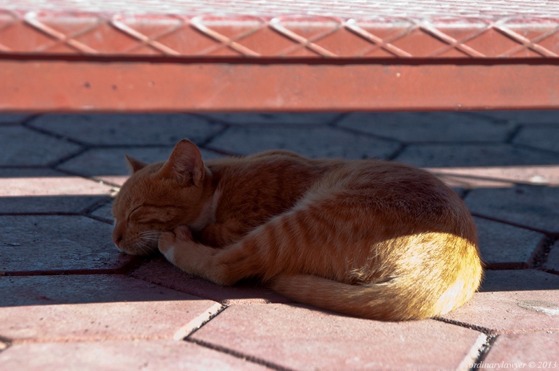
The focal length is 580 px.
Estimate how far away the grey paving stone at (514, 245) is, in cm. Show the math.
Endpoints: (473, 219), (545, 236)
Actual size ≈ 34.4 cm
Size in the image = √((545 - 473)² + (236 - 219)²) = 74 px
Depth = focal length × actual size / size in the image = 580 × 34.4 / 74 = 269.6 cm
